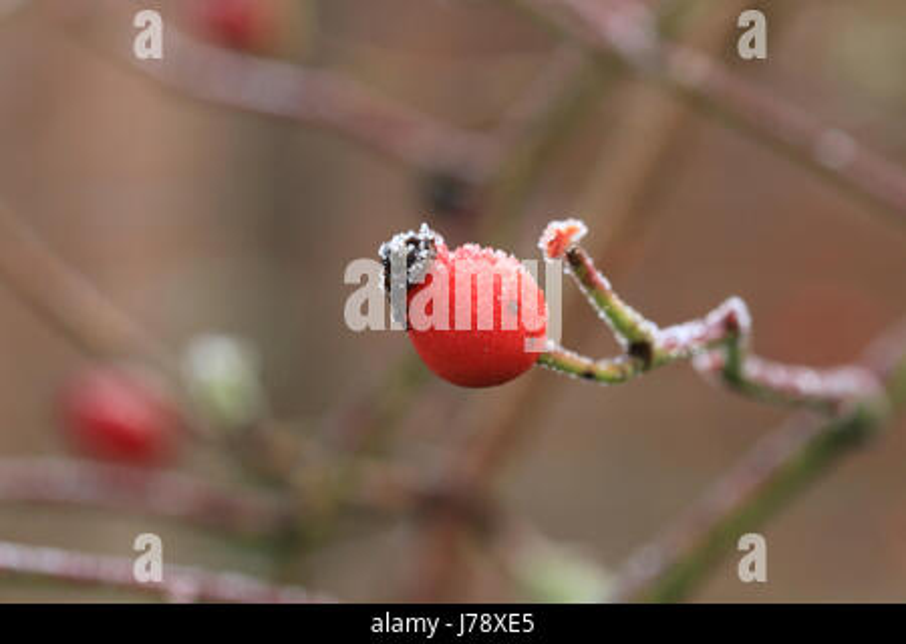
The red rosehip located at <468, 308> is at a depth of 5.7 inches.
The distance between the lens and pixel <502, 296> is 5.7 inches.
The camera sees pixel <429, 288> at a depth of 5.7 inches.
